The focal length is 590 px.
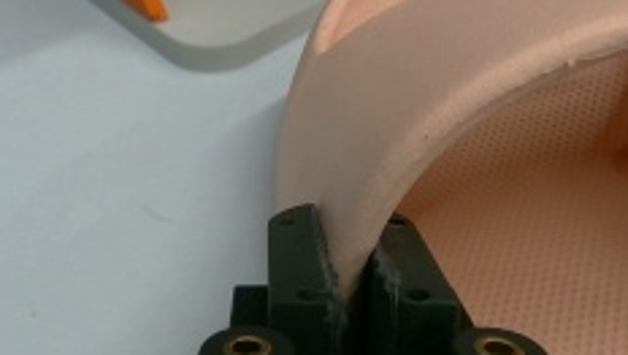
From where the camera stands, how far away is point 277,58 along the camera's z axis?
0.231 m

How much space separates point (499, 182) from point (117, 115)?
0.433 feet

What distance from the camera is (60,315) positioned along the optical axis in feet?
0.495

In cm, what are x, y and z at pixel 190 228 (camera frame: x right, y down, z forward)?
(-3.7, 1.5, 17.3)

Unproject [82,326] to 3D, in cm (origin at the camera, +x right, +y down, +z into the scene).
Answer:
(-6.1, 3.9, 14.9)

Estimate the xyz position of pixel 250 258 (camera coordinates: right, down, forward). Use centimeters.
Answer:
(-1.8, 2.3, 16.6)

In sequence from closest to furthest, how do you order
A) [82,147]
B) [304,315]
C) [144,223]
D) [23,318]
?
[304,315] < [23,318] < [144,223] < [82,147]

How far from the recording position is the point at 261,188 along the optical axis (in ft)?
0.607

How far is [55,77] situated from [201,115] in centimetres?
6.1

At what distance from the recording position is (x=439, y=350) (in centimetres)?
7.5

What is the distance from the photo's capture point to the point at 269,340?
0.071 meters

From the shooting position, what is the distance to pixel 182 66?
22.4 centimetres

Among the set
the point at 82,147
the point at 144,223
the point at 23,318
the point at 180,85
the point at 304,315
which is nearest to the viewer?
the point at 304,315

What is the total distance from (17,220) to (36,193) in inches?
0.44

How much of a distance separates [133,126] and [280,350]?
150 millimetres

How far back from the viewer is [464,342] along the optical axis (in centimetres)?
7.2

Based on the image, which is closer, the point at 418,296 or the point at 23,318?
the point at 418,296

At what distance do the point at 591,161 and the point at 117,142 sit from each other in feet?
0.515

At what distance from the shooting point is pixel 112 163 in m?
0.189

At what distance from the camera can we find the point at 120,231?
0.559 feet

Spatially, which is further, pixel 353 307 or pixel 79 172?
pixel 79 172

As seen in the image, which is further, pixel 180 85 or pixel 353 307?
pixel 180 85

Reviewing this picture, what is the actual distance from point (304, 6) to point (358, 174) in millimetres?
160
